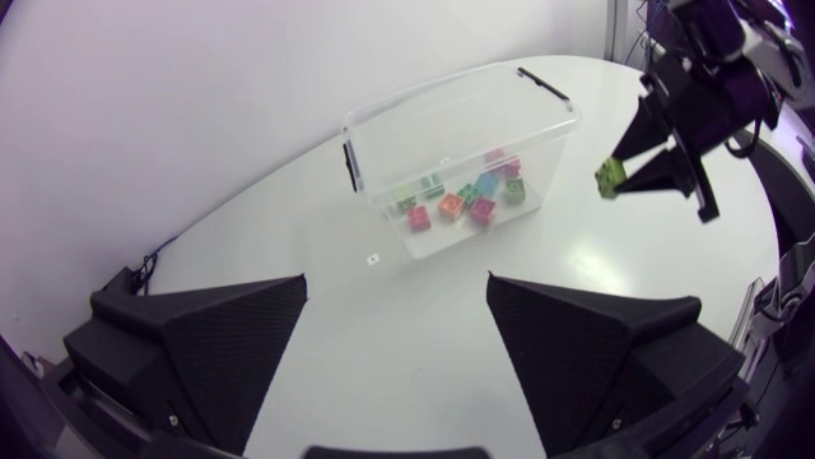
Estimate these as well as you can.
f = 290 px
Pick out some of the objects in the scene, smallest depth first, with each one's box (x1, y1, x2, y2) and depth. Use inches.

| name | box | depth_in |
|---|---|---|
| red block | [503, 158, 521, 177] | 12.8 |
| blue block | [475, 172, 499, 198] | 13.3 |
| orange block | [438, 193, 465, 221] | 13.8 |
| red block | [405, 207, 432, 233] | 13.8 |
| red block | [470, 196, 497, 226] | 15.1 |
| clear plastic box | [343, 64, 579, 259] | 17.8 |

